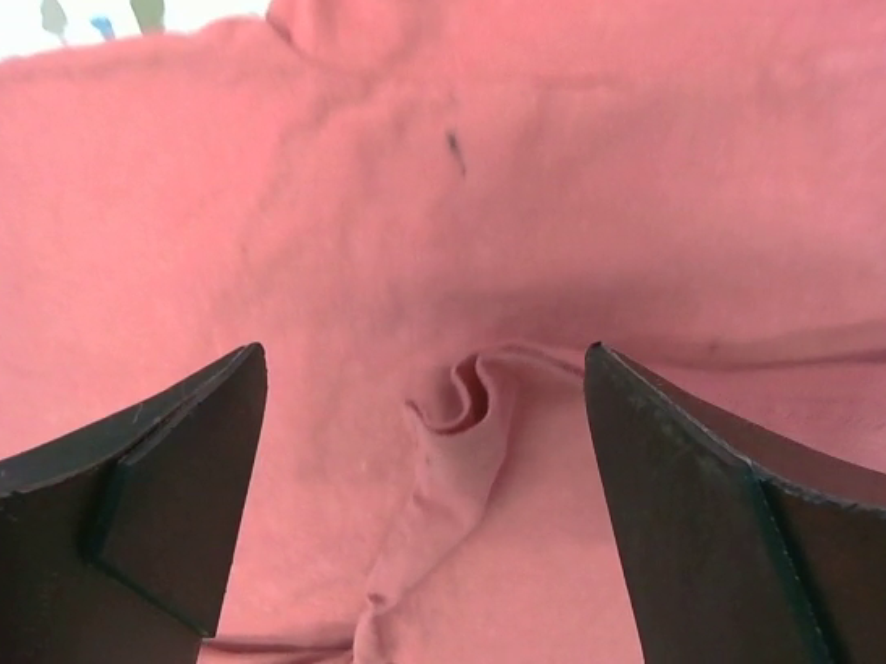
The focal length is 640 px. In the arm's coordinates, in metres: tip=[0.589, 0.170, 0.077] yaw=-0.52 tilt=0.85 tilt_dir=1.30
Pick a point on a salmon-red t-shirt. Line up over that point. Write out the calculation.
Salmon-red t-shirt: pixel (522, 128)
Going straight down, the gripper lands at: (472, 332)
Gap right in the image ≈ 0.015 m
Gap up in the image ≈ 0.063 m
Image right, in the arm's axes = (cos(yaw), sin(yaw)) = (cos(-0.52), sin(-0.52)) = (0.868, -0.497)
Image up, in the arm's axes = (-sin(yaw), cos(yaw)) = (0.497, 0.868)
Move = gap right × image right + gap up × image up = 0.015 × (0.868, -0.497) + 0.063 × (0.497, 0.868) = (0.044, 0.047) m
Goal = tip + move = (0.589, 0.170) + (0.044, 0.047) = (0.633, 0.217) m
Length of the move = √(0.044² + 0.047²) = 0.064 m
Already lined up (within 0.02 m)? 0.064 ≥ 0.02, so no
